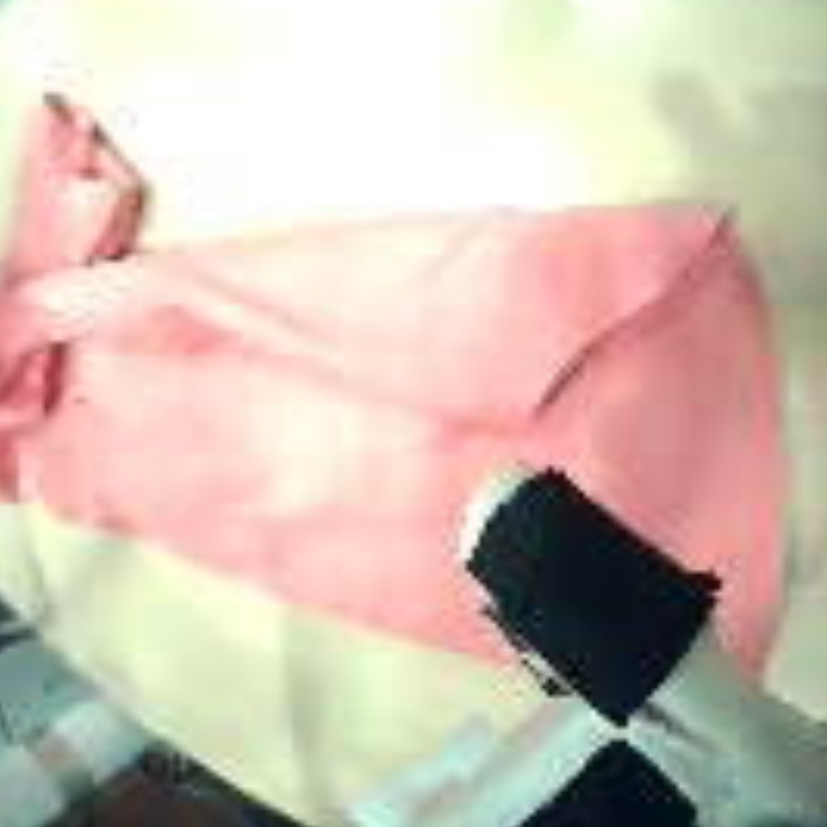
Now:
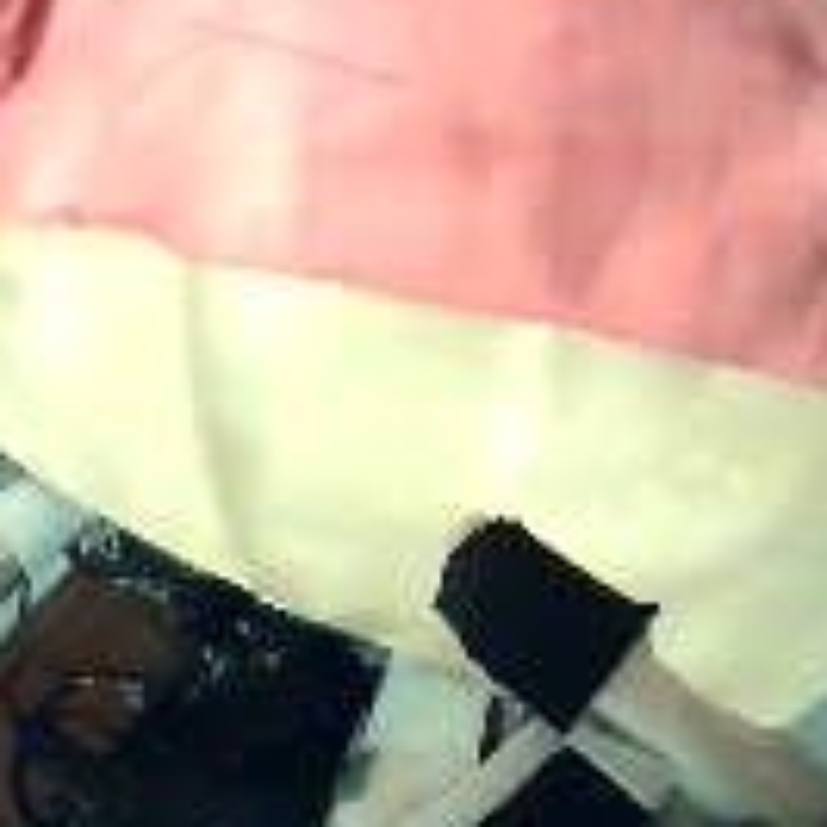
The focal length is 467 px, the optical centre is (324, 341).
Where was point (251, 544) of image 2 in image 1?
[303, 794]
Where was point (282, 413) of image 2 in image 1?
[323, 706]
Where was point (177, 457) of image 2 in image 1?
[232, 720]
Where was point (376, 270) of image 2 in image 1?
[391, 620]
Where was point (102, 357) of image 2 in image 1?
[162, 632]
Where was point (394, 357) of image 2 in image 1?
[417, 678]
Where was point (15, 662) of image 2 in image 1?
out of view
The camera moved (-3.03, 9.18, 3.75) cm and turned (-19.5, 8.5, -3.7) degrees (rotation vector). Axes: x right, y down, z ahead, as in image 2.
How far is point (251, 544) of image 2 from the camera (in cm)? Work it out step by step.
Same point in image 1: (303, 794)
Lens distortion: too large to triangulate
Depth ≈ 33.9 cm
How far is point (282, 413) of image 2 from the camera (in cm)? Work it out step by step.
Same point in image 1: (323, 706)
Lens distortion: too large to triangulate
Depth ≈ 27.2 cm
